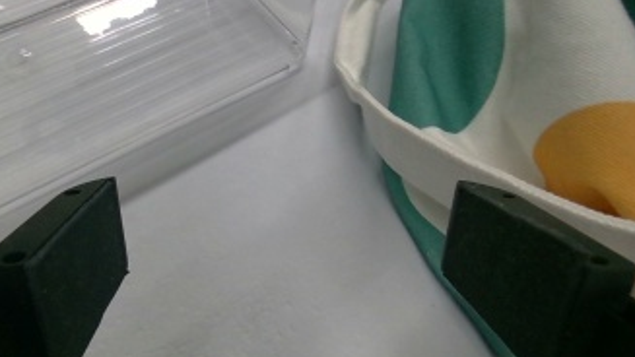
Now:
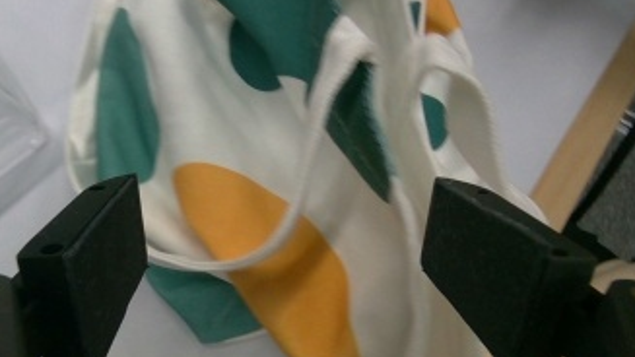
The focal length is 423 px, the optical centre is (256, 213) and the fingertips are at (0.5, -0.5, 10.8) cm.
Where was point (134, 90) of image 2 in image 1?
[469, 12]
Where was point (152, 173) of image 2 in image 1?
[468, 123]
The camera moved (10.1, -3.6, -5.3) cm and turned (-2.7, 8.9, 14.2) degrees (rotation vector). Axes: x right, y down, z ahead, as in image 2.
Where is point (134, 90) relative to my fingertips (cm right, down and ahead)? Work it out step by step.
In image 1: (469, 12)
Lens distortion: small
With the camera's turn undone = (469, 12) rotated by (2.7, -8.9, -14.2) degrees = (342, -38)
Disparity in x = 342 - 134 = 208 px
Pixels from centre = 342 - 256 = 86 px
Depth = (focal length * move right - pixels from centre * move ahead) / disparity = (423 * 10.1 - 86 * (-5.3)) / 208 = (4272.3 - (-455.8)) / 208 = 4728.1 / 208 = 22.7 cm
Right of the camera = (x - centre x) * depth / focal length = (134 - 256) * 22.7 / 423 = -6.5 cm
Down from the camera = (y - centre y) * depth / focal length = (90 - 213) * 22.7 / 423 = -6.6 cm
From the fingertips = (right, down, depth) - fingertips = (-6.5, -6.6, 22.7) - (0.5, -0.5, 10.8) = (-7.0, -6.1, 11.9) cm
Between the fingers? no
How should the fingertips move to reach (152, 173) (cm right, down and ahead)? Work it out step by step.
In image 1: (468, 123)
Lens distortion: small
With the camera's turn undone = (468, 123) rotated by (2.7, -8.9, -14.2) degrees = (365, 68)
Disparity in x = 365 - 152 = 213 px
Pixels from centre = 365 - 256 = 109 px
Depth = (focal length * move right - pixels from centre * move ahead) / disparity = (423 * 10.1 - 109 * (-5.3)) / 213 = (4272.3 - (-577.7)) / 213 = 4850 / 213 = 22.8 cm
Right of the camera = (x - centre x) * depth / focal length = (152 - 256) * 22.8 / 423 = -5.6 cm
Down from the camera = (y - centre y) * depth / focal length = (173 - 213) * 22.8 / 423 = -2.2 cm
From the fingertips = (right, down, depth) - fingertips = (-5.6, -2.2, 22.8) - (0.5, -0.5, 10.8) = (-6.1, -1.7, 12.0) cm
Between the fingers? no
